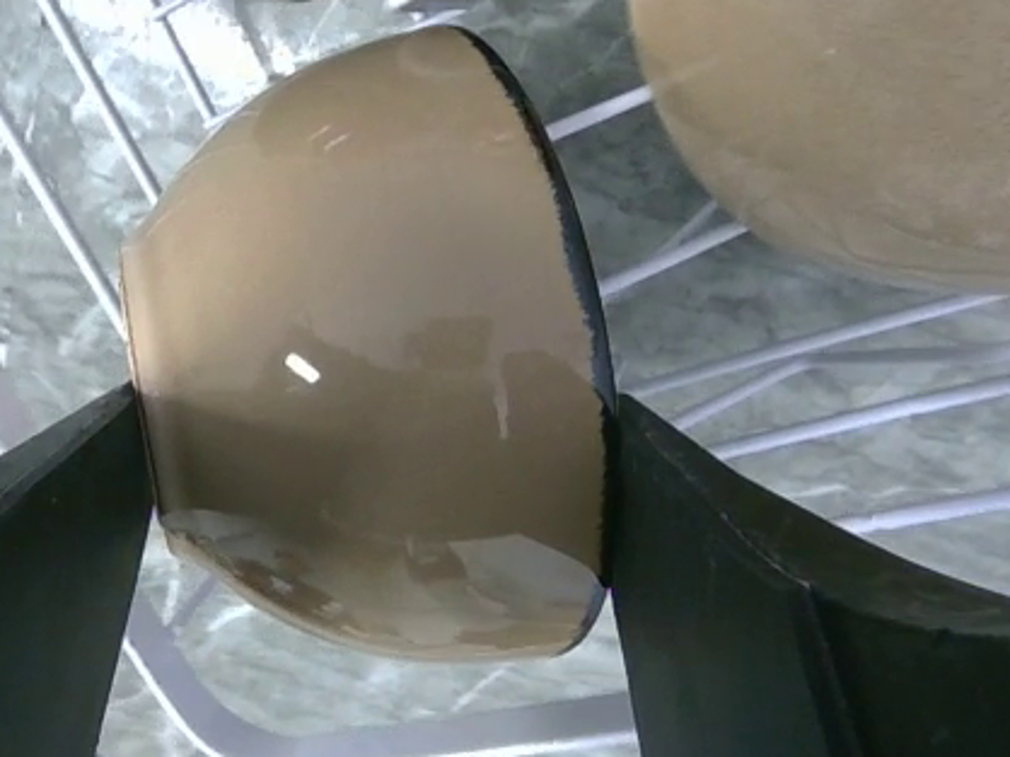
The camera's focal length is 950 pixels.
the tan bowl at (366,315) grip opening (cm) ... 7
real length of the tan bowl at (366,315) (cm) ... 9
